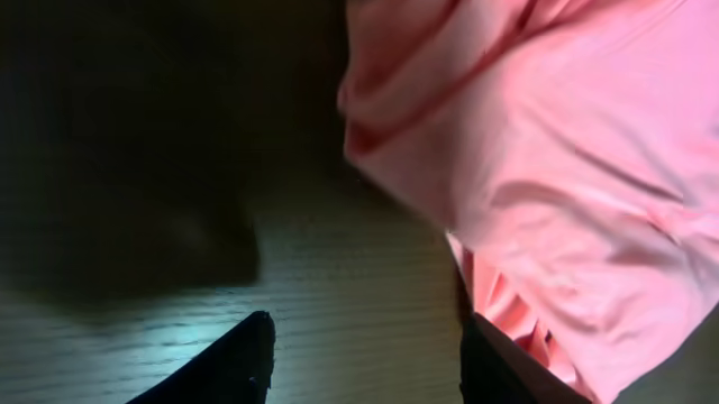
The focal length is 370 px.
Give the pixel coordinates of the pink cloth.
(562, 168)

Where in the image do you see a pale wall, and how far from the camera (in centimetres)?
not in view

